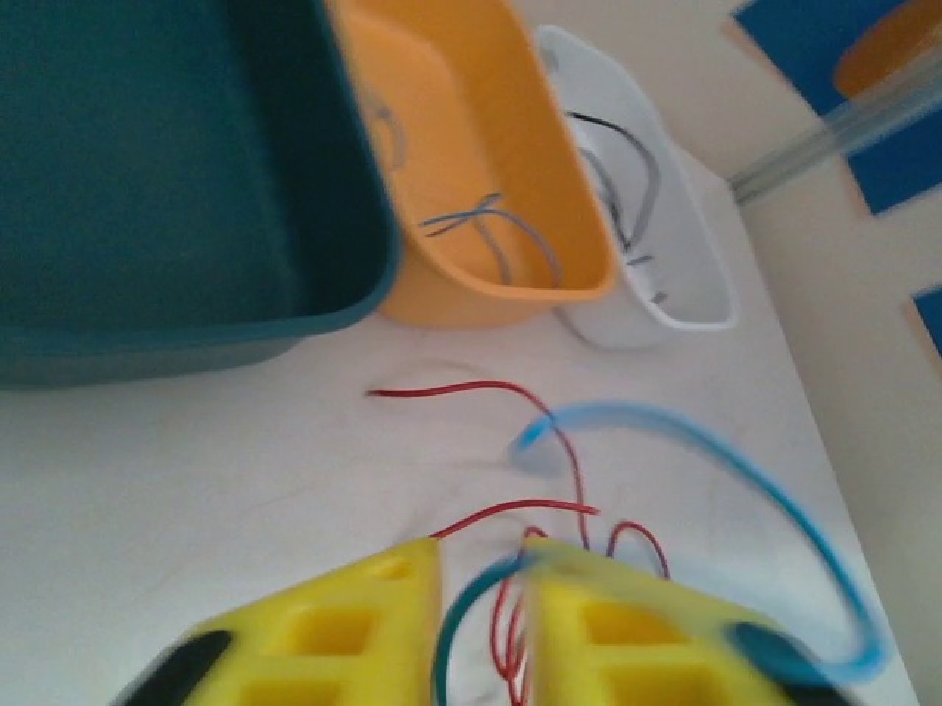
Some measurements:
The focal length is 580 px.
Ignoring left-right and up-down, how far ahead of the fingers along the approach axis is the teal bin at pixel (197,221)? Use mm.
170 millimeters
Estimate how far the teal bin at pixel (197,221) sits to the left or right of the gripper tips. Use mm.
left: 117 millimeters
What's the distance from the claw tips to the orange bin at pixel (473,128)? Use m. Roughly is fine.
0.36 meters
